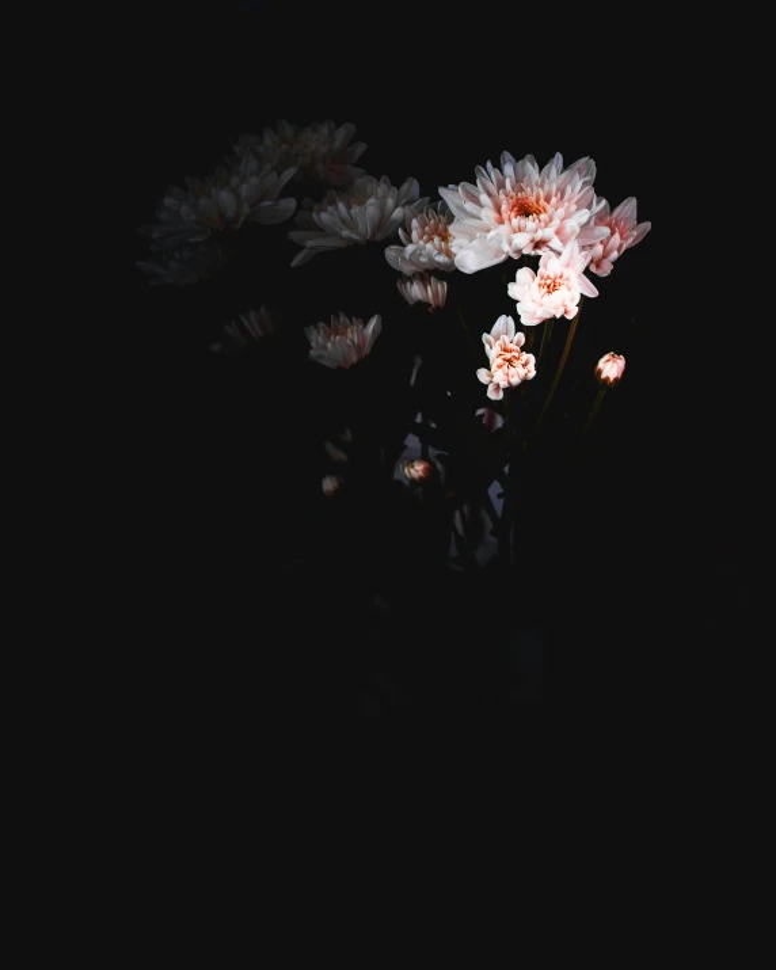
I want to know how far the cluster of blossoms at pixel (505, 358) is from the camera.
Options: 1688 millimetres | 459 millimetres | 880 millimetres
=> 459 millimetres
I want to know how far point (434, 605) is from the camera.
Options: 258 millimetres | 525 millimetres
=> 525 millimetres
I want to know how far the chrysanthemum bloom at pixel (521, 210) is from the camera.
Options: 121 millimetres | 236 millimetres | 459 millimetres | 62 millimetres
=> 459 millimetres
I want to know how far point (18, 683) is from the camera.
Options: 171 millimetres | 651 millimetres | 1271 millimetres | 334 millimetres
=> 651 millimetres
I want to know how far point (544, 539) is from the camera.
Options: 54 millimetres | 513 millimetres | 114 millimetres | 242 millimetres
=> 513 millimetres
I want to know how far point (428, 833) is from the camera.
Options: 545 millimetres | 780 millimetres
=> 545 millimetres
